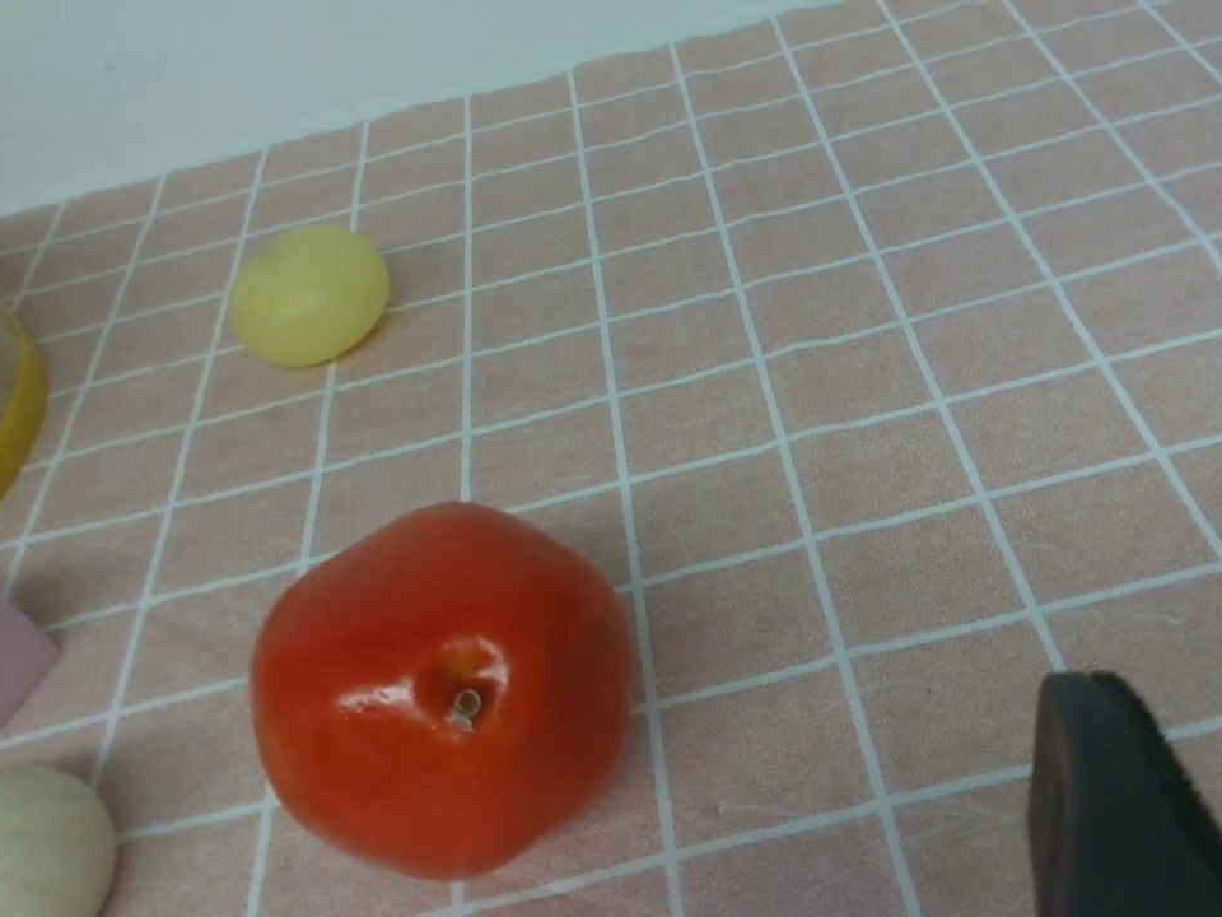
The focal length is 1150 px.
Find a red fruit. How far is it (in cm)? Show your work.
Location: (442, 653)
Endpoints: (280, 800), (610, 587)
Span in the image = √((610 − 280)² + (800 − 587)²) = 393 px
Real span ≈ 7.6 cm
Distance = focal length × real span ÷ span in the image = 1150 × 7.6 ÷ 393 = 22.2 cm
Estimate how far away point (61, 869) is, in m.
0.252
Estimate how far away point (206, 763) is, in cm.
29.4
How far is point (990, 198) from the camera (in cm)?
40.3
